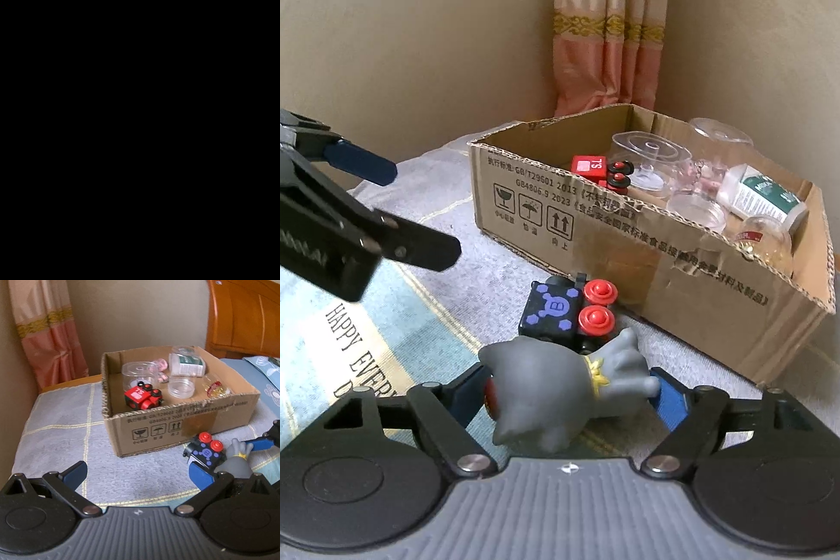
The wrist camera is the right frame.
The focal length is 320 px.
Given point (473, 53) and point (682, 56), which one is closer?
point (473, 53)

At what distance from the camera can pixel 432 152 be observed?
369 millimetres

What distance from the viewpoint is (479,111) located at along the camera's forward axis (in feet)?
2.027

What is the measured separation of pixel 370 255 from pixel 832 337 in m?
0.318

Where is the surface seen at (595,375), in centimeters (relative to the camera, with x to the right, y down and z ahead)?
(1.4, 3.7, 12.2)

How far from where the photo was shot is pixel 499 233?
0.244 m

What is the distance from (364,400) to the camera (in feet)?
0.240

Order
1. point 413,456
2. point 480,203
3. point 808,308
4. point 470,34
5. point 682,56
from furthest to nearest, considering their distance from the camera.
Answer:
point 682,56
point 470,34
point 480,203
point 808,308
point 413,456

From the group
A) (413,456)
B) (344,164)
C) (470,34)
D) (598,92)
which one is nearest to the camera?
(413,456)

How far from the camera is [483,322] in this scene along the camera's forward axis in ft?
0.643

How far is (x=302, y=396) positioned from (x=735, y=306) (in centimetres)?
25.8

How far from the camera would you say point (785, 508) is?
3.3 centimetres

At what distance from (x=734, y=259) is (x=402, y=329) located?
0.194m

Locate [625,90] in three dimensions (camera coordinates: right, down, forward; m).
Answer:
(0.143, -0.429, 0.620)

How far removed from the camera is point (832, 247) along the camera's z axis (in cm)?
15.7

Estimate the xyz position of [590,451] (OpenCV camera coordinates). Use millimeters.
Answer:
(15, 85, 143)

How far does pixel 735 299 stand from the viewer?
0.146 m

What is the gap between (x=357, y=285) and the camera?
0.081 meters

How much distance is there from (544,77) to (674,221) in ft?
2.322

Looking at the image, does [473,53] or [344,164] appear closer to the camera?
[344,164]

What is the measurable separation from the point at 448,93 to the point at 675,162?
50.2 cm

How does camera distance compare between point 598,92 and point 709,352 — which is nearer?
point 709,352

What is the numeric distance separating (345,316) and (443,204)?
0.145 m
